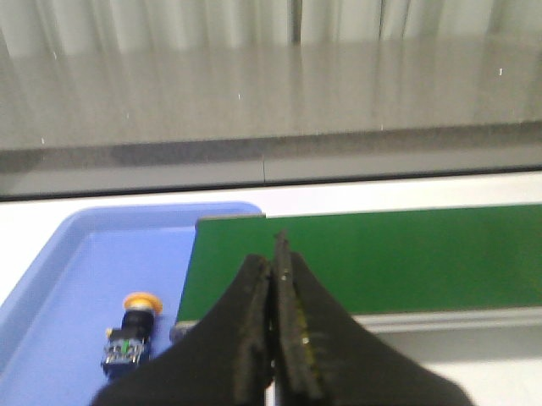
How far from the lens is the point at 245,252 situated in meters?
0.426

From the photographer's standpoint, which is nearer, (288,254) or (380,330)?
(288,254)

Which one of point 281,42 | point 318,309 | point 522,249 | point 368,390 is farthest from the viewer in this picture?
point 281,42

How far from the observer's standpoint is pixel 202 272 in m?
0.404

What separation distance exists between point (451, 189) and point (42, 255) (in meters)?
0.562

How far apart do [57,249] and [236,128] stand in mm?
292

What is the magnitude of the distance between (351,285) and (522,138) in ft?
1.311

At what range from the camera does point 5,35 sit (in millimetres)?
1029

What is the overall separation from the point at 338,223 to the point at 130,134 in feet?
1.173

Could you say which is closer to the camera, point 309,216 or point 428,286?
point 428,286

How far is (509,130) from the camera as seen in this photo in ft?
1.958

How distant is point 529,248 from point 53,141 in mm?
621

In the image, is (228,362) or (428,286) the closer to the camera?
(228,362)

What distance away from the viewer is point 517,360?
0.378 metres

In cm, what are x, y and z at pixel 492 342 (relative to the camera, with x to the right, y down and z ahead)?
(20.9, 14.9, 39.6)

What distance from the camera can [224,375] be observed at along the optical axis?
6.2cm

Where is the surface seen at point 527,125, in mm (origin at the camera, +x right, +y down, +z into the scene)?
(366, -84, 601)

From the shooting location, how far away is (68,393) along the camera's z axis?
37.1cm

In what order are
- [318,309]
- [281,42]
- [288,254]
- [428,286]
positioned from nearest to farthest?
[318,309] < [288,254] < [428,286] < [281,42]

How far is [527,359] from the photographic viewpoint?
1.237 feet

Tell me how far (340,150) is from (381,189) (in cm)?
8.9

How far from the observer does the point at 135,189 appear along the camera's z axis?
65.6cm

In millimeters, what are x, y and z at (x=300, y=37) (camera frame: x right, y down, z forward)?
(74, -379, 1077)
